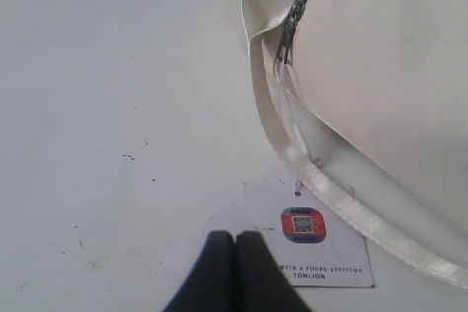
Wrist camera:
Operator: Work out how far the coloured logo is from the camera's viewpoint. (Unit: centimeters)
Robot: 28.8 centimeters.
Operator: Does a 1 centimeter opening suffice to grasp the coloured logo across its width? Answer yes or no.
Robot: No.
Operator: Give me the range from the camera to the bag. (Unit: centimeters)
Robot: 24.6 centimeters.
